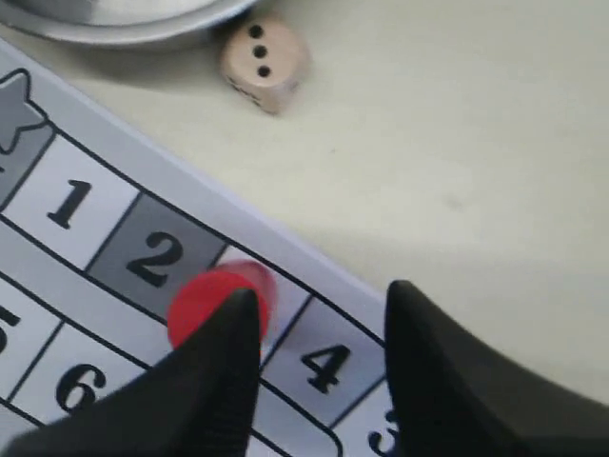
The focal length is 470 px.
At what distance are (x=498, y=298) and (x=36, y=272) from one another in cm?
20.6

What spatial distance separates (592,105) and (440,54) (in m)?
0.07

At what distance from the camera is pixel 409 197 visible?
21.3cm

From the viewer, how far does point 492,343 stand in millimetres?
211

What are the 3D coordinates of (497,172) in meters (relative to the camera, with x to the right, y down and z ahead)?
(0.088, -0.017, 0.213)

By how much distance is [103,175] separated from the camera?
0.696 feet

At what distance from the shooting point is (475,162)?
214mm

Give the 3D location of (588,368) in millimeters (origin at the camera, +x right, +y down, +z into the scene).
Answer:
(127, 71, 211)

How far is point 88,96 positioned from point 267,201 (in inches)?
3.68

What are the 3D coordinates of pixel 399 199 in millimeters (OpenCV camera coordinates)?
(43, -5, 213)

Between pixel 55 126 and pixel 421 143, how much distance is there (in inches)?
6.50

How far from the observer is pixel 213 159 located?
0.21 m

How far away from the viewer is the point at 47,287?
0.692 feet

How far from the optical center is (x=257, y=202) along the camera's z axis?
21.2 cm

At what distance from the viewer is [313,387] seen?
210 mm

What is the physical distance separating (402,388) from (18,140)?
0.20 meters

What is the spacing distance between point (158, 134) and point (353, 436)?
161 mm

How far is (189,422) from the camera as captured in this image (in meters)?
0.06
